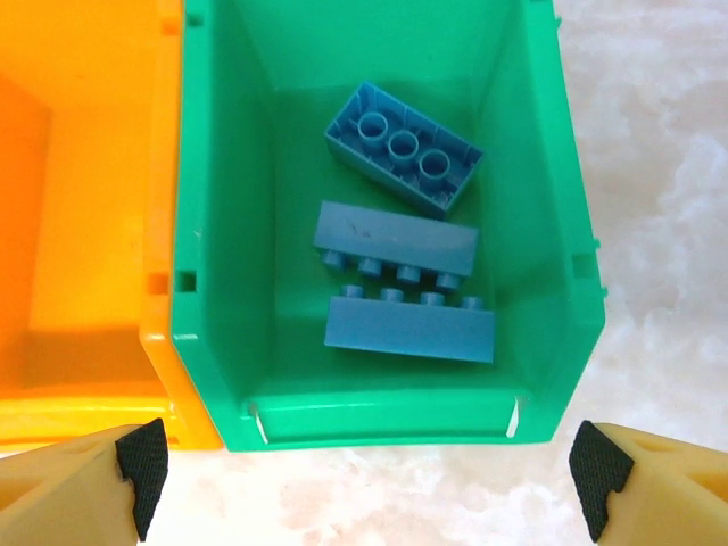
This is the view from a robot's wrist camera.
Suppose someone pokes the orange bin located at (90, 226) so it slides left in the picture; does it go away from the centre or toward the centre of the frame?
away from the centre
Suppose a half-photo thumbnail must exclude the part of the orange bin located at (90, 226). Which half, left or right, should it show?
right
